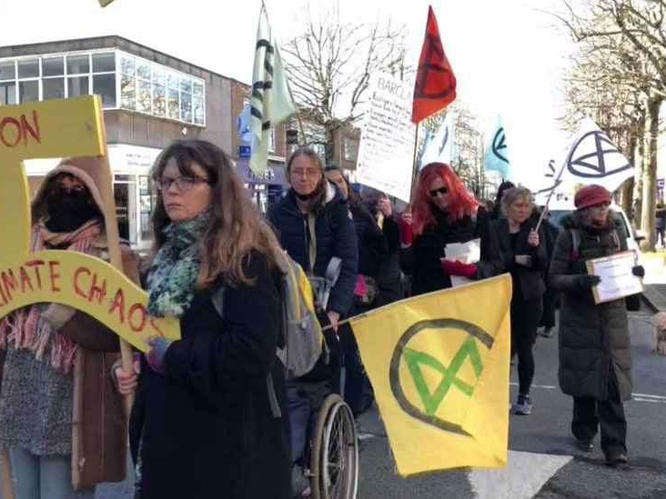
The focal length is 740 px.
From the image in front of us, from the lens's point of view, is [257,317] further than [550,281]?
No

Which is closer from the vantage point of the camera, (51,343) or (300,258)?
(51,343)

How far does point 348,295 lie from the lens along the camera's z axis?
4.67 m

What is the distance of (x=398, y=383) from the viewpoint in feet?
11.2

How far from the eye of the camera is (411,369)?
11.2 feet

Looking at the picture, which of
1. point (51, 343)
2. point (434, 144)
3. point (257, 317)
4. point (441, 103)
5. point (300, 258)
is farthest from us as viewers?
point (434, 144)

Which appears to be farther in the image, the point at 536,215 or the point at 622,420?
the point at 536,215

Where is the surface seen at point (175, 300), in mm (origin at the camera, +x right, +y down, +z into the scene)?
(-466, 150, 2168)

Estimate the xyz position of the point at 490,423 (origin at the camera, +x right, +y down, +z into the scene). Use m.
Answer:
(0.71, 0.78, 3.35)

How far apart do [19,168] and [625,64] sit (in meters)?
18.4

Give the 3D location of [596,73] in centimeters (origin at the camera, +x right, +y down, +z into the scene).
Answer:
(738, -495, 2108)

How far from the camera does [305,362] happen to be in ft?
8.59

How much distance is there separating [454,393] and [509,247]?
9.65ft

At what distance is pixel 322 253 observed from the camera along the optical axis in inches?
182

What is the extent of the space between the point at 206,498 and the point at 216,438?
18 centimetres

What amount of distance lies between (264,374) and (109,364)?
0.85 m

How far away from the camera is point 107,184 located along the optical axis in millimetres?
2440

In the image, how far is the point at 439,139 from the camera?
10020 millimetres

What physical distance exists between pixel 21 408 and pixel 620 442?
3.76 meters

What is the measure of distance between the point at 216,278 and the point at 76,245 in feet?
2.49

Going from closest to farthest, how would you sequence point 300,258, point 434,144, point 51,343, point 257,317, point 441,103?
point 257,317, point 51,343, point 300,258, point 441,103, point 434,144

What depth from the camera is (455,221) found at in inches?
231

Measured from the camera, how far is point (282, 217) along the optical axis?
4.67m
